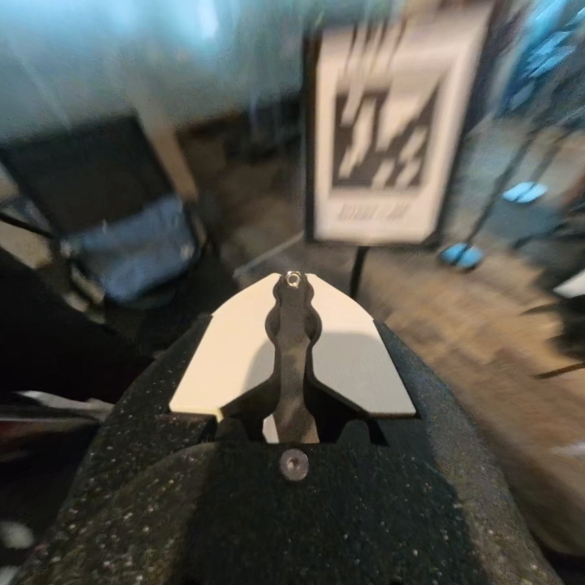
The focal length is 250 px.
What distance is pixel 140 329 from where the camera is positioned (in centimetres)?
90.7

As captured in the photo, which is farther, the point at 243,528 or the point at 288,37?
the point at 288,37

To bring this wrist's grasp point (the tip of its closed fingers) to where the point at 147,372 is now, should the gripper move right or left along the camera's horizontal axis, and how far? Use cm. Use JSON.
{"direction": "left", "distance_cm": 4.1}

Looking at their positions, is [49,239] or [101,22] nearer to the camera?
[49,239]

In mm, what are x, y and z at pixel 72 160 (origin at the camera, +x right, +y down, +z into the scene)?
(-759, -456, 845)

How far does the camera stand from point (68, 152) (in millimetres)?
836

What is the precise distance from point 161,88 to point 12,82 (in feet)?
2.02

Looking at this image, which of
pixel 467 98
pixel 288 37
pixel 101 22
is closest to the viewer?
pixel 467 98

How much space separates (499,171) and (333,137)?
3.12 m

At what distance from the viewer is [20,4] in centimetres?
103.5

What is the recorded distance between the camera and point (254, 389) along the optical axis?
6.7 cm

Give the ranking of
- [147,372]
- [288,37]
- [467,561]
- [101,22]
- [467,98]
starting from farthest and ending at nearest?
[288,37] > [101,22] > [467,98] > [147,372] > [467,561]

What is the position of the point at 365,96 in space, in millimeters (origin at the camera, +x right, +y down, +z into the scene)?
(106, -283, 355)

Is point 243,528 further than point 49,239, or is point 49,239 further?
point 49,239

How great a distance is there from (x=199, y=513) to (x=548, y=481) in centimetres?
146.7

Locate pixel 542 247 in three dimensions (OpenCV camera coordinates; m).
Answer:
(1.760, -0.318, 1.726)

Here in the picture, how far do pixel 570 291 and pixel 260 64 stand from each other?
2.71 metres

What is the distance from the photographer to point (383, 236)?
44.5 cm

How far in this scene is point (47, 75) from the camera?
3.833ft

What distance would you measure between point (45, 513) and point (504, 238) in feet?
8.12

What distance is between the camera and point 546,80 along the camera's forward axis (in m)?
3.08

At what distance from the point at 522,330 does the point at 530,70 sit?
12.849 feet

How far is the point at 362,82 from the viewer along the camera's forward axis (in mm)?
349

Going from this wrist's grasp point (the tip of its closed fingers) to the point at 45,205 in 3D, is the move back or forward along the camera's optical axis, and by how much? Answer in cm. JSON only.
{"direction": "forward", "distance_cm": 69.7}

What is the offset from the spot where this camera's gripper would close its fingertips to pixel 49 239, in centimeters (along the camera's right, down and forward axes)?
(-87.4, -17.9, 74.2)

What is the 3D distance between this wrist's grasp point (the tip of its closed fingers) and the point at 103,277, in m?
1.05

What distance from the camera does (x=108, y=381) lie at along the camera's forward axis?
0.30m
